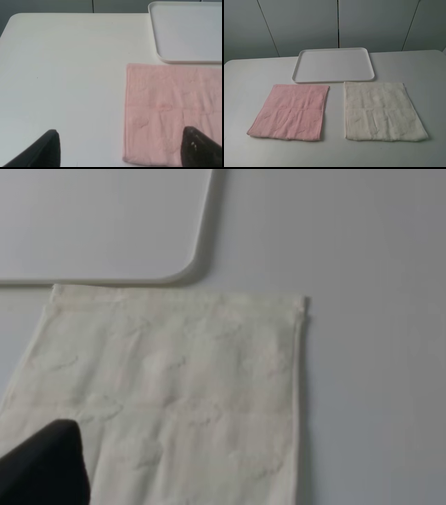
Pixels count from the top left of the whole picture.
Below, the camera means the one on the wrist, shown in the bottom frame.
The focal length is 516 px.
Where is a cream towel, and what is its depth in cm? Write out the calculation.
Position in the image: (162, 385)
Endpoints: (5, 391), (298, 403)
Size in the image = sqrt((298 - 5)^2 + (403 - 391)^2) = 293 px
Physical size: about 24.3 cm
Depth = focal length * physical size / size in the image = 516 * 24.3 / 293 = 42.8 cm
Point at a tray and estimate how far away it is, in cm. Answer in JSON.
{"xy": [120, 210], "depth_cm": 58.6}
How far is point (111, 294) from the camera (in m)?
0.50
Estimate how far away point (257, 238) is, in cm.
54.1
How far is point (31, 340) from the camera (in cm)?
46.7
